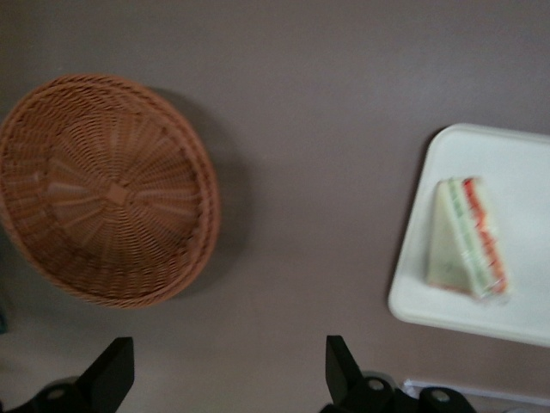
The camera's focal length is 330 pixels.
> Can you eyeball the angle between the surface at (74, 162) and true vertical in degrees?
83°.
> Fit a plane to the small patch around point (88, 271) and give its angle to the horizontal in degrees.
52°.
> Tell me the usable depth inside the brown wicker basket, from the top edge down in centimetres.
4.5 cm.
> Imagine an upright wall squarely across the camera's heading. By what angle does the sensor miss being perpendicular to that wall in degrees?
14°.
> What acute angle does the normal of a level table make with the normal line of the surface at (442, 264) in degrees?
1°.
